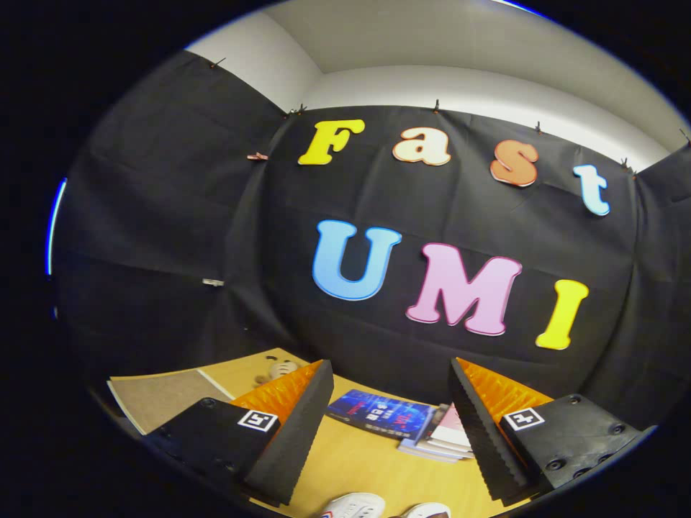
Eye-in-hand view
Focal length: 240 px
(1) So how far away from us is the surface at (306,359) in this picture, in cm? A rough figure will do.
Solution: 100
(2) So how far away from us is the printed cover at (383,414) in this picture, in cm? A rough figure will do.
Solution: 50
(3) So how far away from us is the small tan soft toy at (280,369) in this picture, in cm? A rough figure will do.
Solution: 67
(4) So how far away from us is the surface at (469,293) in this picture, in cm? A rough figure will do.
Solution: 72
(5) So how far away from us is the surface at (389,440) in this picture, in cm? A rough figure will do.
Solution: 42
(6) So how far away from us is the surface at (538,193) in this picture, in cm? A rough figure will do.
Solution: 66
